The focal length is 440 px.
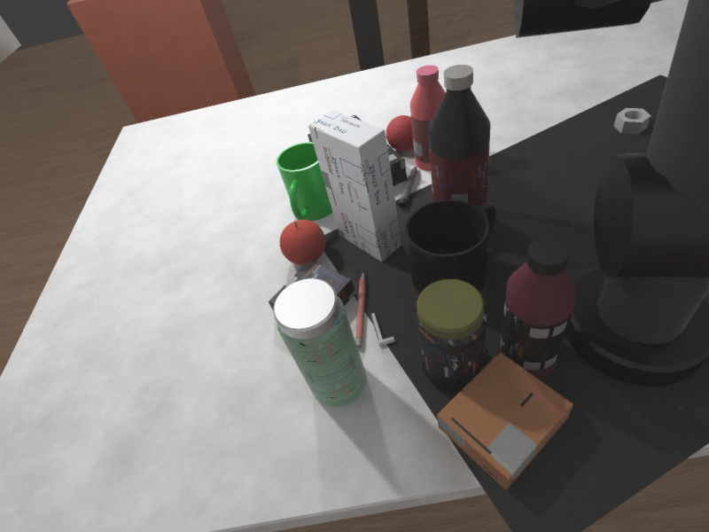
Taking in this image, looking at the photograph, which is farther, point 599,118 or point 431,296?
point 599,118

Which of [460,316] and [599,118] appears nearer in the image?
[460,316]

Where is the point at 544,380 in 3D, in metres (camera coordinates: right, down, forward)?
(0.188, 0.114, 0.437)

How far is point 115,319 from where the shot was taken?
0.602m

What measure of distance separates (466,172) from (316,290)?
0.243 metres

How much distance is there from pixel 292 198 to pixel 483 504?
861mm

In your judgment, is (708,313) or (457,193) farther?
(457,193)

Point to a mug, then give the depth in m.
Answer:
[304,182], 0.613 m

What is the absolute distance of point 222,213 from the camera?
720 mm

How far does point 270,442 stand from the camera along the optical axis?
0.446 metres

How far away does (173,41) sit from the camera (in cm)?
152.1

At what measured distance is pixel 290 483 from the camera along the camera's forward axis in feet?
1.365

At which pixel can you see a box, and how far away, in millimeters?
(358, 182), 498 millimeters

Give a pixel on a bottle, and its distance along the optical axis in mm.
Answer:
[538,308], 362 mm

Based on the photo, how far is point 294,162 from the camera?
0.662m

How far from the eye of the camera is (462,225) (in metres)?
0.536

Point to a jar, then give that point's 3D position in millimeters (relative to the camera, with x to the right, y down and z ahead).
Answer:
(321, 340), at (-28, 62, 367)

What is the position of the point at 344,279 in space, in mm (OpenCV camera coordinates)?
(-12, 17, 536)

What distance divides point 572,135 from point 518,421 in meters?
0.496

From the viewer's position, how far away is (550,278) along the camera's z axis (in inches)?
13.79

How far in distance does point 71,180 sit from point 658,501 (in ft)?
9.228
